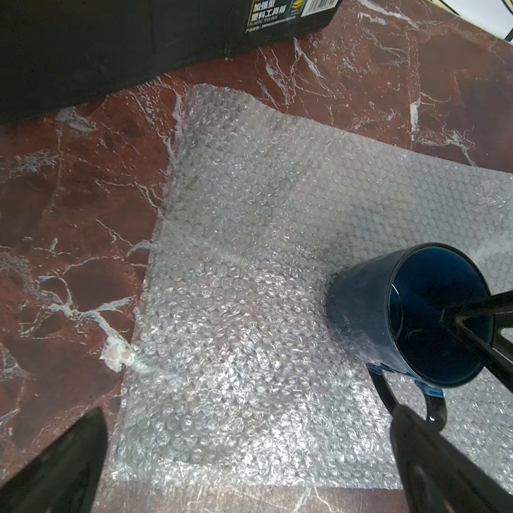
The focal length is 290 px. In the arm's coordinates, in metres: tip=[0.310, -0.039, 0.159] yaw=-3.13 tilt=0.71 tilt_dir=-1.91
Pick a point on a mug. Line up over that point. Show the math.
Mug: at (362, 311)
Where the gripper would land: (197, 358)
Offset right in the picture ≈ 0.115 m
Offset up in the picture ≈ 0.034 m
Picture right, in the arm's axes = (cos(yaw), sin(yaw)) = (cos(-3.13), sin(-3.13)) = (-1.000, -0.012)
Picture up, in the arm's axes = (-sin(yaw), cos(yaw)) = (0.012, -1.000)
Move = offset right × picture right + offset up × picture up = 0.115 × (-1.000, -0.012) + 0.034 × (0.012, -1.000) = (-0.115, -0.035) m
New position = tip + move = (0.310, -0.039) + (-0.115, -0.035) = (0.195, -0.074) m
Length of the move = √((-0.115)² + (-0.035)²) = 0.120 m
Lined up already (within 0.02 m)? 0.120 ≥ 0.02, so no
